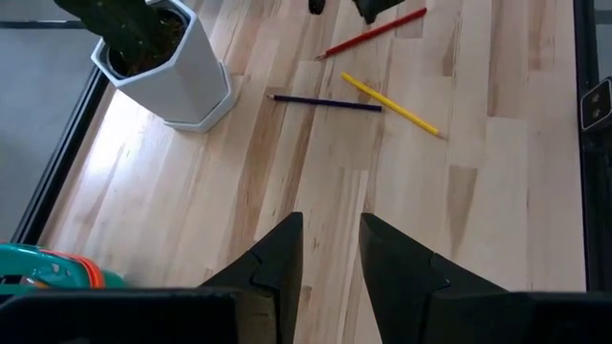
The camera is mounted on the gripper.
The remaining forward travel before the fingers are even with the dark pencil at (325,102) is 35.7 centimeters.
